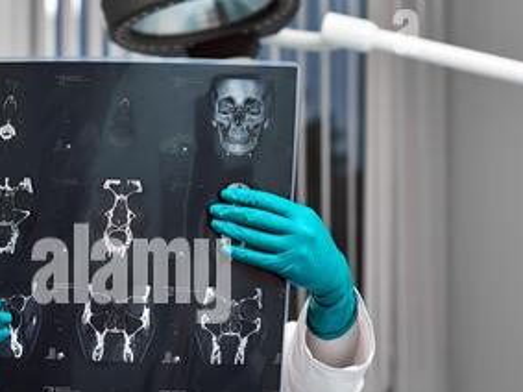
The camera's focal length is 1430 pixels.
Question: Depth to the teal latex glove at column 291, row 254, please. (in m) Format: JSON
Answer: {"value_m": 1.42}

Question: What is the distance between the teal latex glove at column 291, row 254 and the x-ray film at column 87, row 228, measured point to point (m)? Format: JSON
Answer: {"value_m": 0.20}

